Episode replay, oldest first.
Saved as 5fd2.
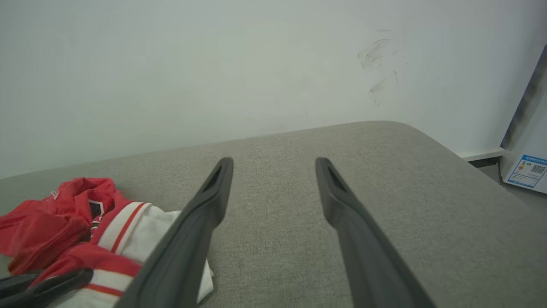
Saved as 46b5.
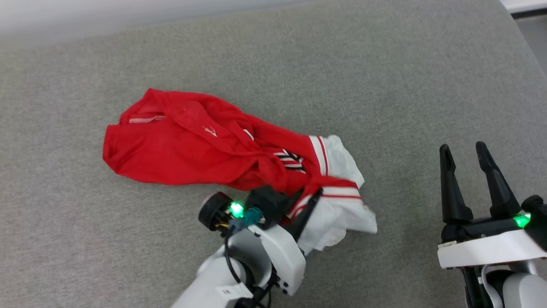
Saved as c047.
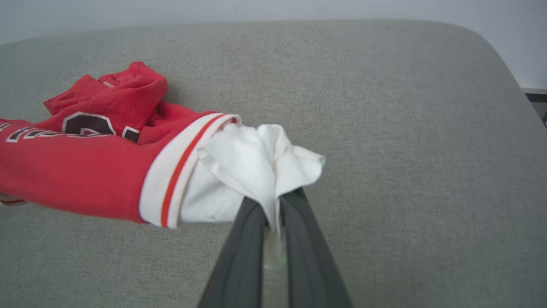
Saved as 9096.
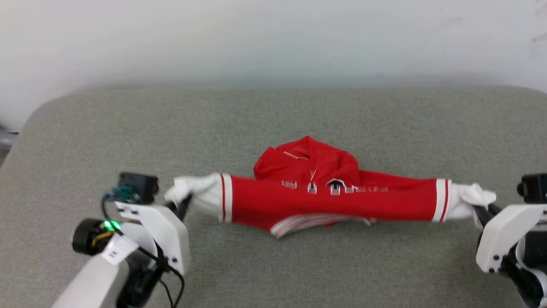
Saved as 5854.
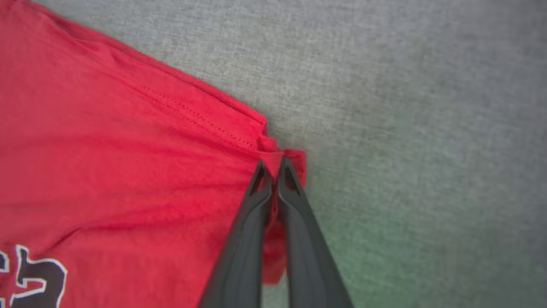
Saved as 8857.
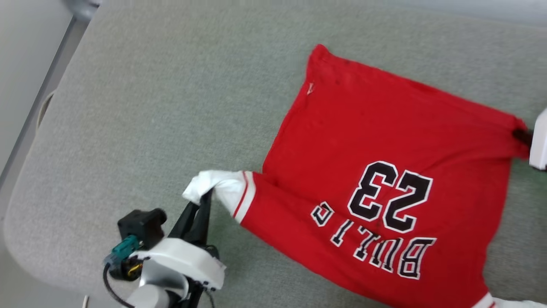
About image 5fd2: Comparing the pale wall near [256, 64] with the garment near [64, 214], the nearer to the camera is the garment.
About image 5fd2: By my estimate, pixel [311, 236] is 23.0 cm from the camera.
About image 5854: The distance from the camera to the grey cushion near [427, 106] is 11.1 cm.
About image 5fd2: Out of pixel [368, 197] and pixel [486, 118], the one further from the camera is pixel [486, 118].
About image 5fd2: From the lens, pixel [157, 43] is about 49.9 cm away.
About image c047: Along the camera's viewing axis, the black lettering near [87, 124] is 19.2 cm out.
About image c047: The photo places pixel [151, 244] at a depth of 19.6 cm.
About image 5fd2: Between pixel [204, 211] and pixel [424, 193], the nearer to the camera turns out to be pixel [204, 211].
